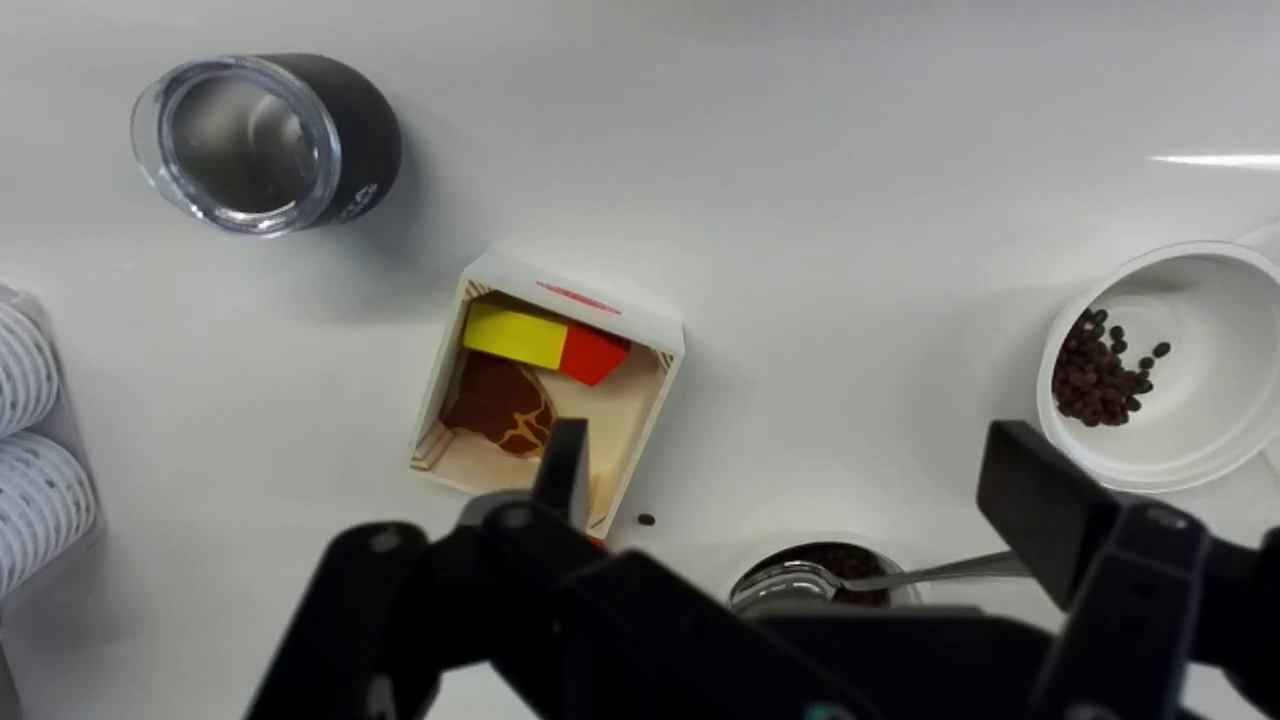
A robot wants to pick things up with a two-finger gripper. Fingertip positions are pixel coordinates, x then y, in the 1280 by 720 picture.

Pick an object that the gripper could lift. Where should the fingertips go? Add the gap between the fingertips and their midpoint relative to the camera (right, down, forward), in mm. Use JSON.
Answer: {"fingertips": [[252, 48], [301, 240]], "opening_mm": 90, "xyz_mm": [-178, -104, 356]}

